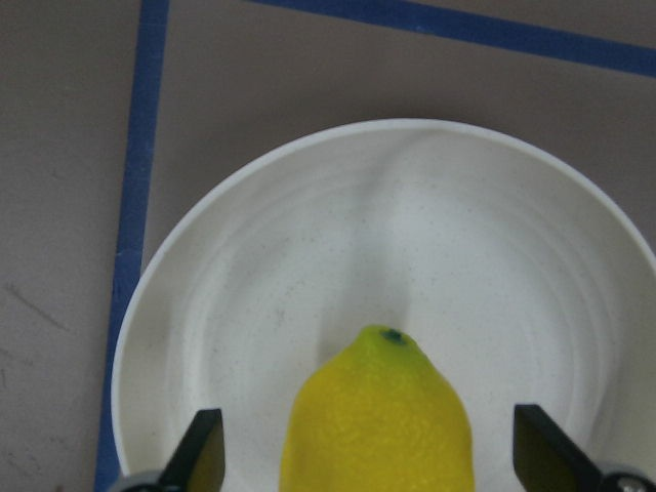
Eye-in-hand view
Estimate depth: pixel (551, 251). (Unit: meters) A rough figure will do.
0.17

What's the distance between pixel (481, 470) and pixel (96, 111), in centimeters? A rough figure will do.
20

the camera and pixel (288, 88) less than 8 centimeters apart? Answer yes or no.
No.

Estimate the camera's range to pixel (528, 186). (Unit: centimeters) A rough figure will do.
16

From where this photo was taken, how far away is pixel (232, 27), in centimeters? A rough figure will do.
17

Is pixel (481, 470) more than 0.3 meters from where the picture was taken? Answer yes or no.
No.

